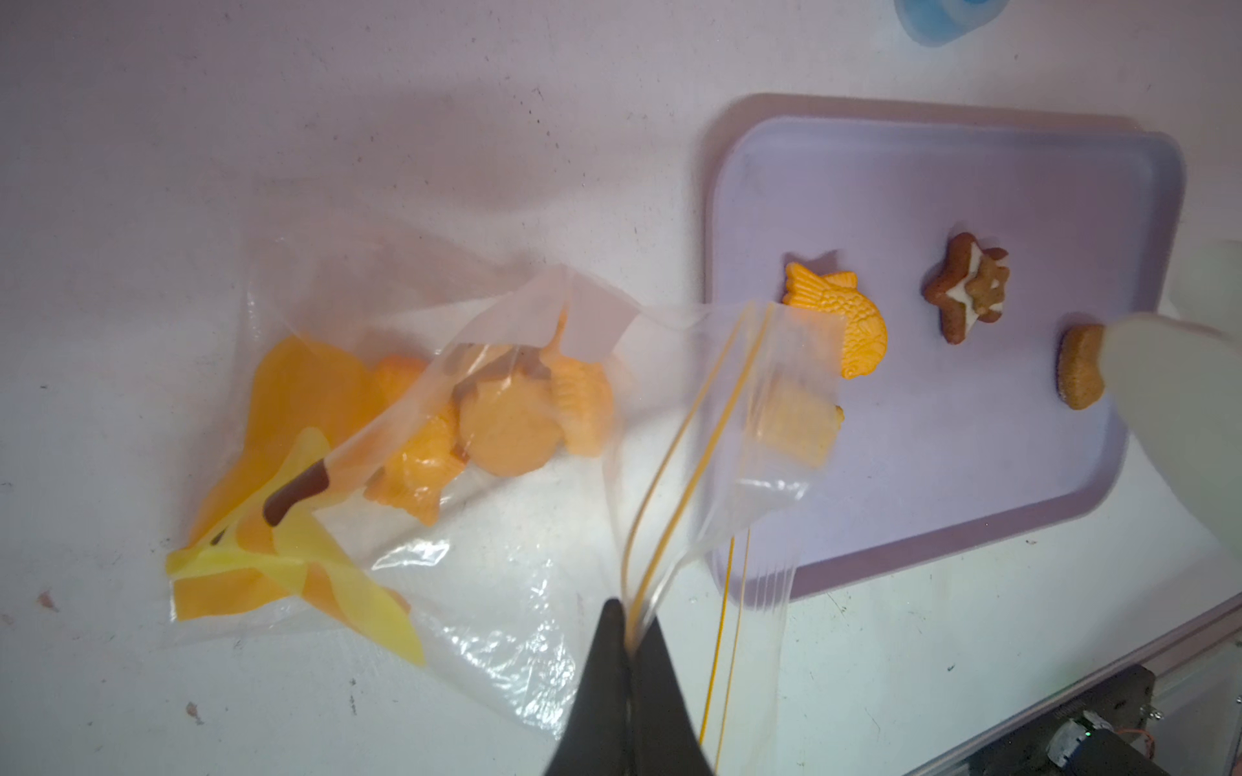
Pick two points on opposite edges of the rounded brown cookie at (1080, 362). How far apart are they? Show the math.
True size ~ 5.1 cm
Opposite edges: (1080, 325), (1080, 409)
Apparent size = 409 - 325 = 84 px
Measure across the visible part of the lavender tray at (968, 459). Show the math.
True size ~ 23.0 cm
Opposite edges: (928, 559), (949, 124)
Apparent size = sqrt((949 - 928)**2 + (559 - 124)**2) = 436 px
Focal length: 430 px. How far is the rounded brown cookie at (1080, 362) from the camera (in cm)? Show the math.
Distance = focal length * true size / apparent size = 430 * 5.1 / 84 = 26.1 cm
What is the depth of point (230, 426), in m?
0.156
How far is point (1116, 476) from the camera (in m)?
0.303
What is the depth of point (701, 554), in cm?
22.6
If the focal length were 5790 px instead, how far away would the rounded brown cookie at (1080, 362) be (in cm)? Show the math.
Distance = focal length * true size / apparent size = 5790 * 5.1 / 84 = 351.5 cm
